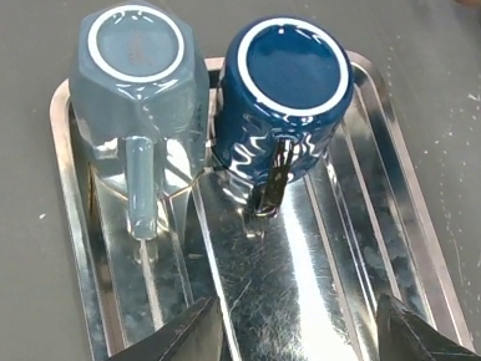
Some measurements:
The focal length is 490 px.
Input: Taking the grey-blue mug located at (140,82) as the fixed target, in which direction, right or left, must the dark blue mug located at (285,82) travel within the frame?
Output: left
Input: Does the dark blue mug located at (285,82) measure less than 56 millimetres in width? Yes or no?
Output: no
